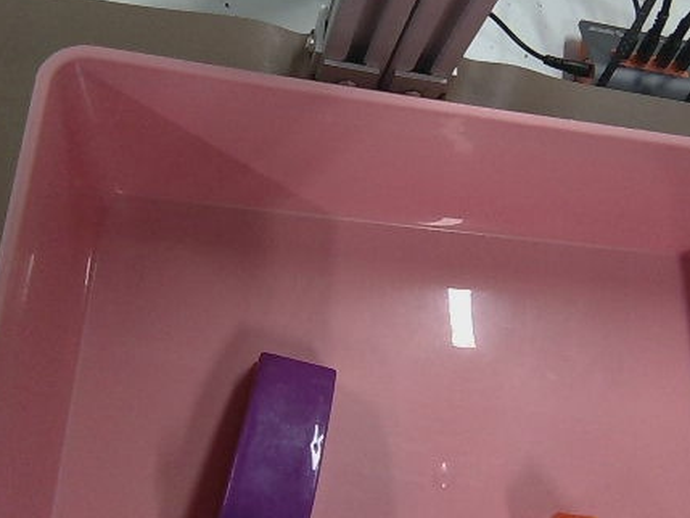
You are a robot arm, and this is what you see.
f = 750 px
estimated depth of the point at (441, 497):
12.5 inches
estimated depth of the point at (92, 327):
12.2 inches
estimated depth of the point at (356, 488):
12.3 inches
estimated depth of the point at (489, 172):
11.7 inches
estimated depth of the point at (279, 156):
11.5 inches
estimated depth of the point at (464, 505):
12.5 inches
